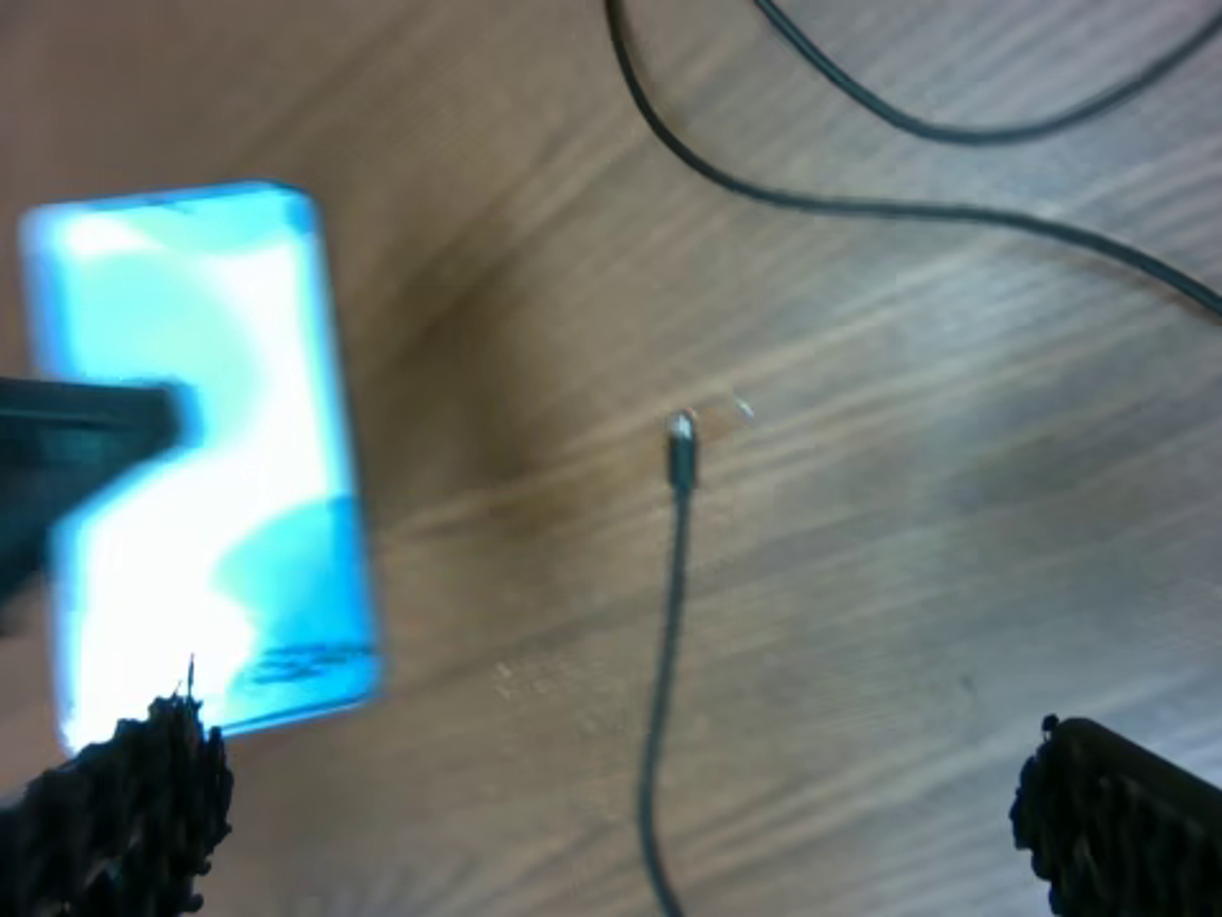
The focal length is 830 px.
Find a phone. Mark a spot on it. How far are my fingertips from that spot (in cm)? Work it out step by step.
Where the fingertips would meet: at (642, 759), depth ~ 9.5 cm
Phone: at (207, 556), depth ~ 23.0 cm
Ahead = object depth - fingertip depth = 23.0 - 9.5 = 13.5 cm
Right of the fingertips ~ -12.2 cm
Down from the fingertips ~ -0.7 cm
Total distance = sqrt(ahead**2 + right**2 + down**2) = sqrt(13.5**2 + (-12.2)**2 + (-0.7)**2) = 18.2 cm
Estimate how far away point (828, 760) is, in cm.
33.2
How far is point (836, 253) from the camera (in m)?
0.31
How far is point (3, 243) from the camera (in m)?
0.51
